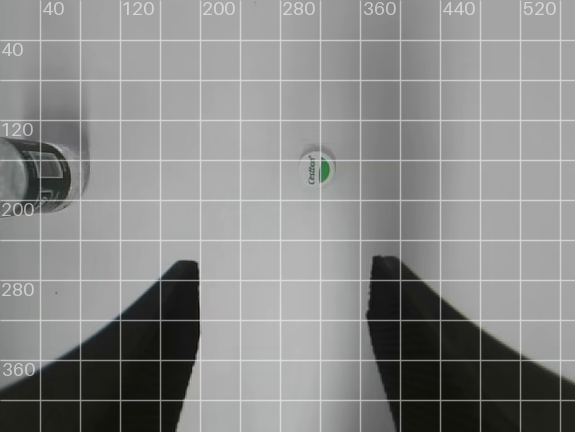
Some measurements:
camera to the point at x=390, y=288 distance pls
10.0 cm
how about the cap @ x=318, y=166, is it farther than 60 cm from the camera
no
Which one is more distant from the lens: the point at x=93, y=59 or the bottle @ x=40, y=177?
the point at x=93, y=59
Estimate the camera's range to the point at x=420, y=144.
36.2 cm
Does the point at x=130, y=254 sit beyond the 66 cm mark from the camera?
no
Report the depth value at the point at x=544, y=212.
35.6 cm
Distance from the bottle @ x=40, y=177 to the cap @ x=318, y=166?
21.1 cm
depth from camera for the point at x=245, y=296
38.2 cm
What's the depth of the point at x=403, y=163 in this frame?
36.4 cm
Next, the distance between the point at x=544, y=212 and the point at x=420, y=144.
11.2 cm
